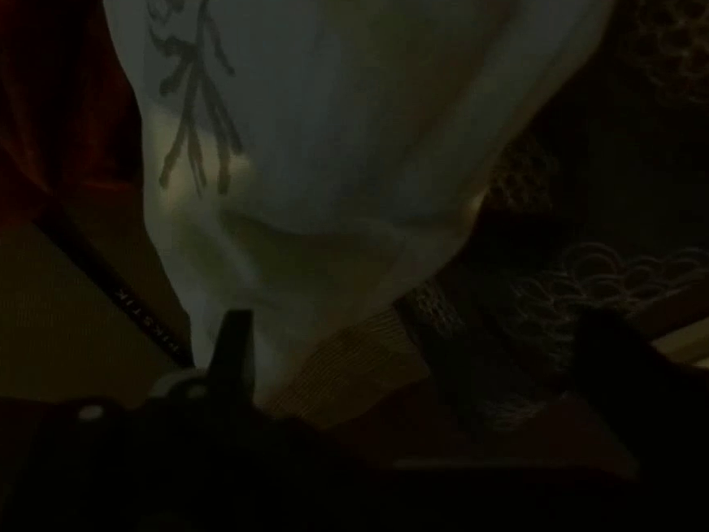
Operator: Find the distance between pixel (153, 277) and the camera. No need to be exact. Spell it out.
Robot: Eighty-eight centimetres.
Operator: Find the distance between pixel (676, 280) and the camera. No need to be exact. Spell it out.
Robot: Twenty-six centimetres.
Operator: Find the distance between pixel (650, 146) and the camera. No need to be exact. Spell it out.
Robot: Twenty centimetres.
